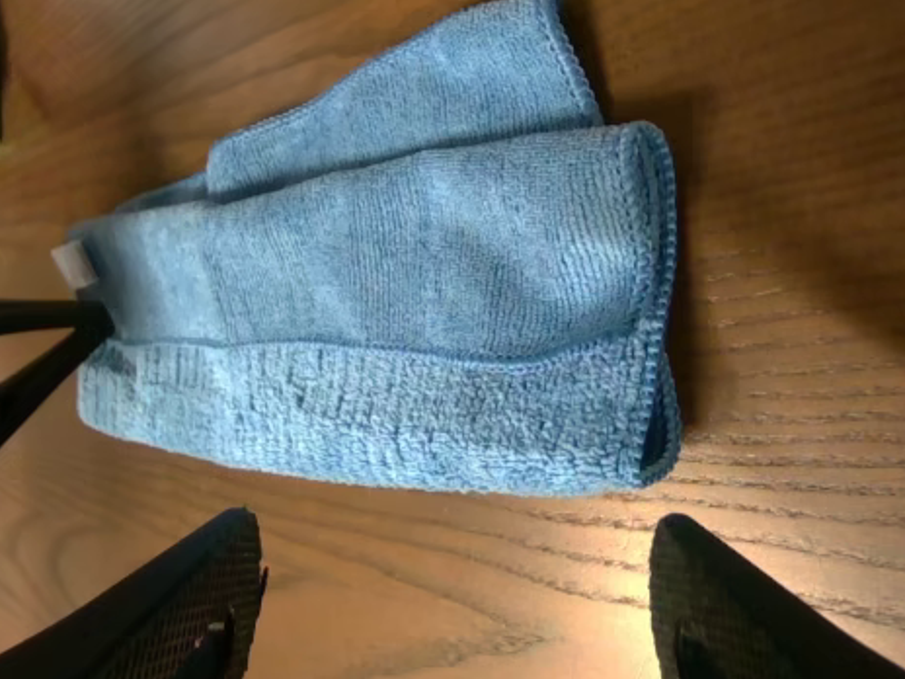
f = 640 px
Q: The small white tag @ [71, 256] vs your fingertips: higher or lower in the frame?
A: Higher
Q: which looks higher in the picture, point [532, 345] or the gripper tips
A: Point [532, 345]
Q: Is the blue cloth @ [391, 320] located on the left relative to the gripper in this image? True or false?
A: True
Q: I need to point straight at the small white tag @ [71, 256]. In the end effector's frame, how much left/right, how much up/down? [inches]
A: Left by 7.2 inches, down by 0.9 inches
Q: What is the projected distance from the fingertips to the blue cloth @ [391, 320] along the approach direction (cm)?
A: 10.3 centimeters
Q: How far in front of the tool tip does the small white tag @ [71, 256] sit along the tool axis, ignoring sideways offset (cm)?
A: 21.4 centimeters
